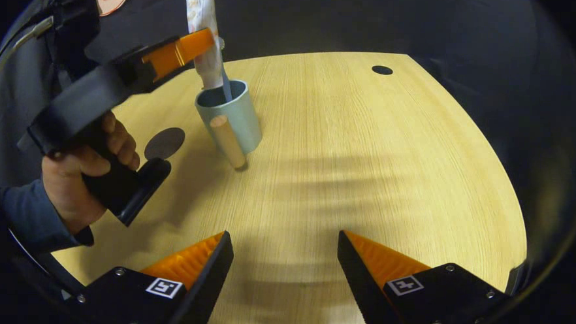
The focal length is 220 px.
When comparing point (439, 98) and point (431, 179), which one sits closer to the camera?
point (431, 179)

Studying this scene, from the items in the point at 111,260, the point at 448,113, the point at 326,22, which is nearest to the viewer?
the point at 111,260

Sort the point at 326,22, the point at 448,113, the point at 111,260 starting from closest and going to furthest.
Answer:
the point at 111,260, the point at 448,113, the point at 326,22

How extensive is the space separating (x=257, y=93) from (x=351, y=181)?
27.6 centimetres

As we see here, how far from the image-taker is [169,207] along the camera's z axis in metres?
0.25

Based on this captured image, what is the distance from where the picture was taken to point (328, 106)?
1.166 feet

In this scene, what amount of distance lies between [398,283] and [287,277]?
0.14m

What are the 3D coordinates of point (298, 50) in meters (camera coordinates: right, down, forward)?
(0.033, -0.348, 0.522)

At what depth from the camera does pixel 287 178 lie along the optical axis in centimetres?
26.1

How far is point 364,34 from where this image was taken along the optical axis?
1.469ft

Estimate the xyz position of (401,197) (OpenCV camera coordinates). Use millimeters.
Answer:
(133, 46, 223)

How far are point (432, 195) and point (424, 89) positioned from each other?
11.06 inches

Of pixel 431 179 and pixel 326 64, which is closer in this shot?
pixel 431 179

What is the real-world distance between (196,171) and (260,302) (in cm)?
21.2

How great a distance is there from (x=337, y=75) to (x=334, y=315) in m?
0.47

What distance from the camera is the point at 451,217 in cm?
19.4

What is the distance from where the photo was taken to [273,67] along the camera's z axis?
1.578ft

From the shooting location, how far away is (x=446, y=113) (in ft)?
1.00

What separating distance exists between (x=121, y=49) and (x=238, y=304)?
831mm

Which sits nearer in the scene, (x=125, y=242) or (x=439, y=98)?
(x=125, y=242)

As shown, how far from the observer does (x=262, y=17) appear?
1.388ft

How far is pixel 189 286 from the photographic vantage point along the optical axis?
0.08 metres

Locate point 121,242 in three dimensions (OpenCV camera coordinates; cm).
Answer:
(-23.2, 13.0, 21.4)
